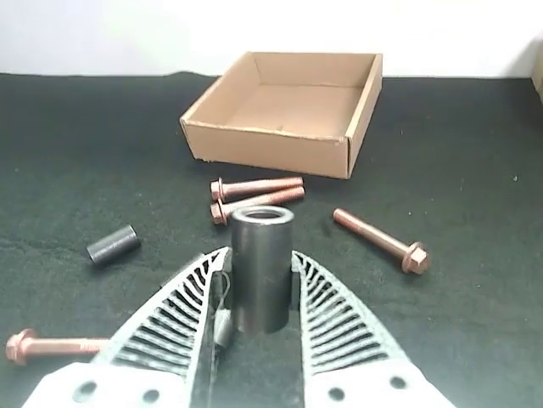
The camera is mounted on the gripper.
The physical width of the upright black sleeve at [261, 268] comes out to 1.9 cm.
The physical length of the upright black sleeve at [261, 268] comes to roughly 4.1 cm.
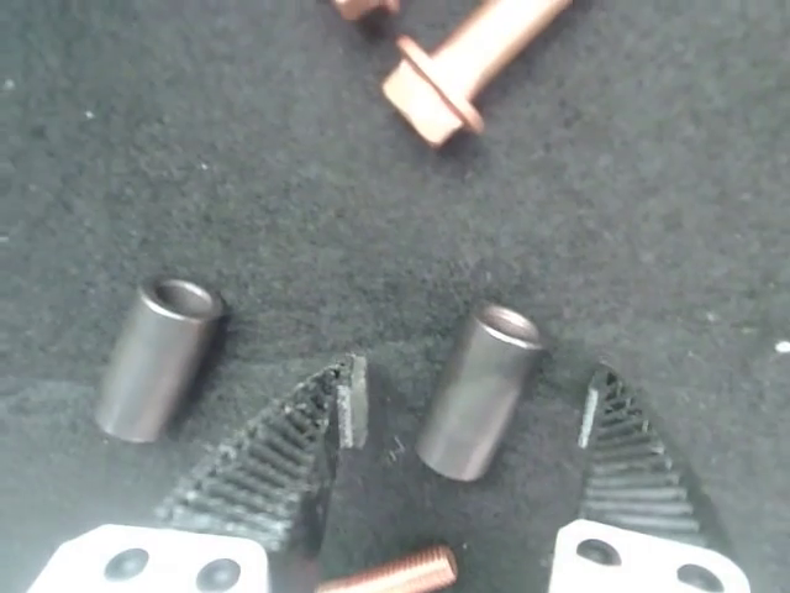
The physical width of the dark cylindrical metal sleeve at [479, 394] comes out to 1.7 cm.
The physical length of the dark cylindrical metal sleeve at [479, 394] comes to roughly 4.0 cm.
